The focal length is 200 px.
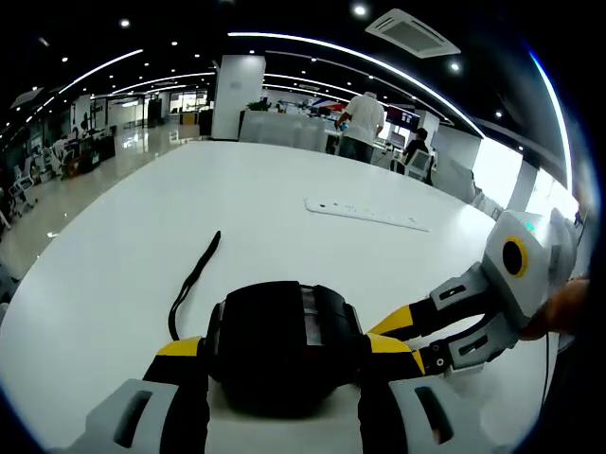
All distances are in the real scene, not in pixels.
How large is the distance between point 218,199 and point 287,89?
6.612 meters

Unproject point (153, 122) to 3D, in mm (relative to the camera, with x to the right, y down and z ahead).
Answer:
(-3993, -3368, 4031)

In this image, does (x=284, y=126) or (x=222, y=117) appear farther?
(x=222, y=117)

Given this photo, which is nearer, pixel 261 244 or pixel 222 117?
pixel 261 244

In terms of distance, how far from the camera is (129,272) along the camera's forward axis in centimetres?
16.6

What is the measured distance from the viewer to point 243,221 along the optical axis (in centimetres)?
28.4

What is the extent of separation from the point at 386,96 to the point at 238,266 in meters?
7.249

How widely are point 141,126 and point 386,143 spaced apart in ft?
20.527

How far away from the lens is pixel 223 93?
13.046ft

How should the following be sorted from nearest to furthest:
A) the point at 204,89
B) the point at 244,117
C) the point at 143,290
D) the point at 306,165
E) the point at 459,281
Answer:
the point at 459,281 → the point at 143,290 → the point at 306,165 → the point at 244,117 → the point at 204,89

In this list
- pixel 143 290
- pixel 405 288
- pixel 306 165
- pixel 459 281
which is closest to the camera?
pixel 459 281

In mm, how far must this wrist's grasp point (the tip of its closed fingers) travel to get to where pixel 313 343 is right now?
48

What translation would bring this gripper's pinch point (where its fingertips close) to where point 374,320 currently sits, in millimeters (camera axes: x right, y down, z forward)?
(80, 24, 65)

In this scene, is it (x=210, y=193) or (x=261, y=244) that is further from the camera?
(x=210, y=193)

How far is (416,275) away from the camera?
249mm

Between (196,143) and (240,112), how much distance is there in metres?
4.661

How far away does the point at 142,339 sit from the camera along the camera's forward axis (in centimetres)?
11.8

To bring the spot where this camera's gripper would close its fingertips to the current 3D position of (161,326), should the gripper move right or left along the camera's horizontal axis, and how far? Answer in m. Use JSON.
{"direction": "left", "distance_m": 0.116}

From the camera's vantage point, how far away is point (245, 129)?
0.930 m

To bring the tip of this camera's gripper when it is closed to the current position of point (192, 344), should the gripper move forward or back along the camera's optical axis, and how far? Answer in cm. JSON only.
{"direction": "back", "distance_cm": 3.2}

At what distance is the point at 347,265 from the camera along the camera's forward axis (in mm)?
245

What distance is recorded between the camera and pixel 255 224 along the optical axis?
28.3 centimetres

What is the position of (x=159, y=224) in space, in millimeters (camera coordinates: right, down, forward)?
(-191, -21, 244)

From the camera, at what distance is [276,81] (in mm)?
4835

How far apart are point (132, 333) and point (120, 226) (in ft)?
0.619

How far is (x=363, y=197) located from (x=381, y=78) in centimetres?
559.7

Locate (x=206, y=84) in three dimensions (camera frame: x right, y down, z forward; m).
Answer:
(-2.443, -4.424, 4.090)
